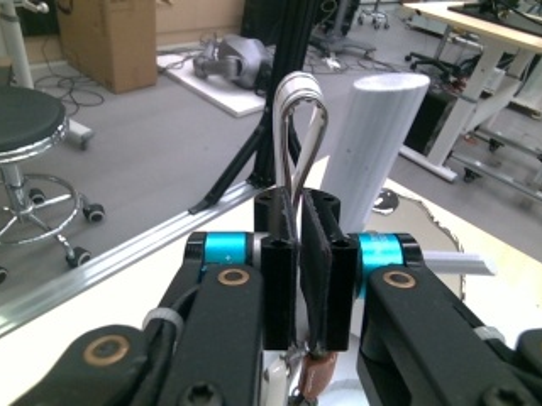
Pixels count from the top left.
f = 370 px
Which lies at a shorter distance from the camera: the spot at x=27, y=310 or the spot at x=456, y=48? the spot at x=27, y=310
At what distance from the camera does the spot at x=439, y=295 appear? 6.7 cm
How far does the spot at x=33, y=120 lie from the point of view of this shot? 84.7 cm
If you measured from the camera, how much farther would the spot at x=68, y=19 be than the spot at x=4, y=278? 95.8 cm
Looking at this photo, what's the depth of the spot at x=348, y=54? 337.4 cm
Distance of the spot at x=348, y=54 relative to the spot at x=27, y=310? 322.8 cm
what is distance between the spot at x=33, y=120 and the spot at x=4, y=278 46.2 cm
